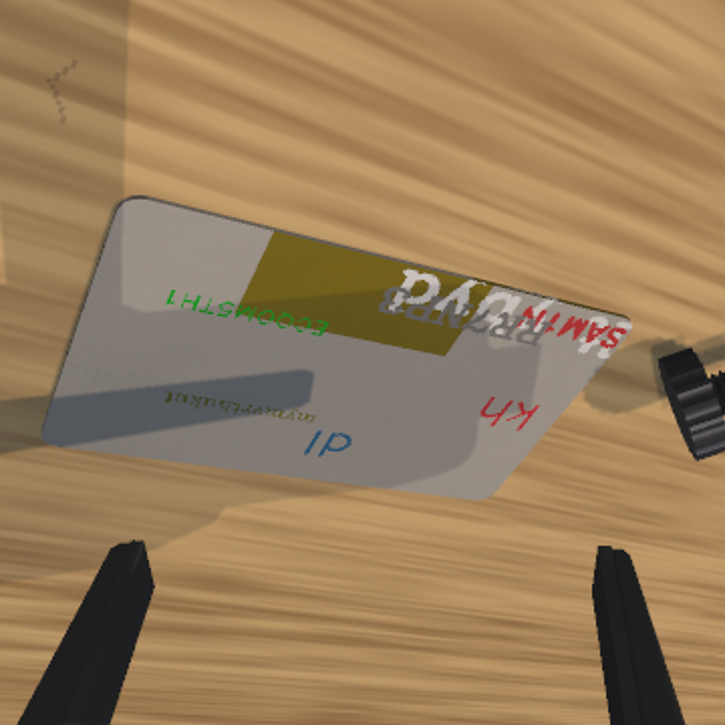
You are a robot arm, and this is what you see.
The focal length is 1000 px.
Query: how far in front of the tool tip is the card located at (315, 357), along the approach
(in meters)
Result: 0.039
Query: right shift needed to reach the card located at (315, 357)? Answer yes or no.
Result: no
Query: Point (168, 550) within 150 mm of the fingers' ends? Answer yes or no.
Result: yes
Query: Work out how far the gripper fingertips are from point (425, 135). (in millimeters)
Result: 57
